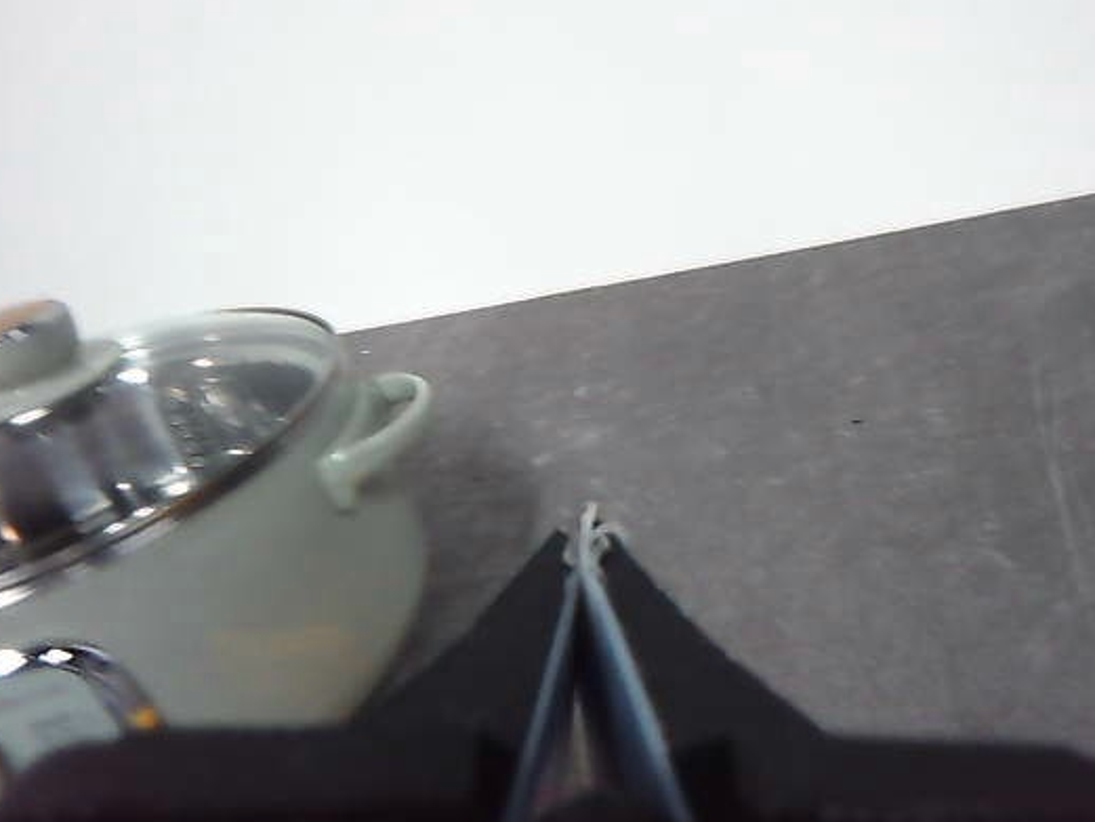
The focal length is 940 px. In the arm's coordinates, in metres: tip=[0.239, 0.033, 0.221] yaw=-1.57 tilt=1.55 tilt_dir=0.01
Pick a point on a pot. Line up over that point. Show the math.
Pot: at (164, 528)
Going straight down, the gripper lands: below the image
Offset right in the image ≈ -0.158 m
Offset up in the image ≈ 0.159 m
Image right, in the arm's axes = (cos(yaw), sin(yaw)) = (cos(-1.57), sin(-1.57)) = (0.001, -1.000)
Image up, in the arm's axes = (-sin(yaw), cos(yaw)) = (1.000, 0.001)
Move = offset right × image right + offset up × image up = -0.158 × (0.001, -1.000) + 0.159 × (1.000, 0.001) = (0.159, 0.158) m
Goal = tip + move = (0.239, 0.033) + (0.159, 0.158) = (0.398, 0.191) m
Length of the move = √(0.159² + 0.158²) = 0.224 m
Lined up before moving (within 0.02 m)? 0.224 ≥ 0.02, so no
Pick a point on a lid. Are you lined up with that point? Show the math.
Lid: at (72, 442)
Going straight down, the gripper lands: below the image
Offset right in the image ≈ -0.249 m
Offset up in the image ≈ 0.264 m
Image right, in the arm's axes = (cos(yaw), sin(yaw)) = (cos(-1.57), sin(-1.57)) = (0.001, -1.000)
Image up, in the arm's axes = (-sin(yaw), cos(yaw)) = (1.000, 0.001)
Move = offset right × image right + offset up × image up = -0.249 × (0.001, -1.000) + 0.264 × (1.000, 0.001) = (0.264, 0.249) m
Goal = tip + move = (0.239, 0.033) + (0.264, 0.249) = (0.503, 0.282) m
Length of the move = √(0.264² + 0.249²) = 0.363 m
Lined up (within 0.02 m)? 0.363 ≥ 0.02, so no
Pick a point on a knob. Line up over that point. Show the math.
Knob: at (11, 347)
Going straight down, the gripper lands: below the image
Offset right in the image ≈ -0.227 m
Offset up in the image ≈ 0.225 m
Image right, in the arm's axes = (cos(yaw), sin(yaw)) = (cos(-1.57), sin(-1.57)) = (0.001, -1.000)
Image up, in the arm's axes = (-sin(yaw), cos(yaw)) = (1.000, 0.001)
Move = offset right × image right + offset up × image up = -0.227 × (0.001, -1.000) + 0.225 × (1.000, 0.001) = (0.225, 0.227) m
Goal = tip + move = (0.239, 0.033) + (0.225, 0.227) = (0.464, 0.260) m
Length of the move = √(0.225² + 0.227²) = 0.320 m
Lined up before moving (within 0.02 m)? 0.320 ≥ 0.02, so no
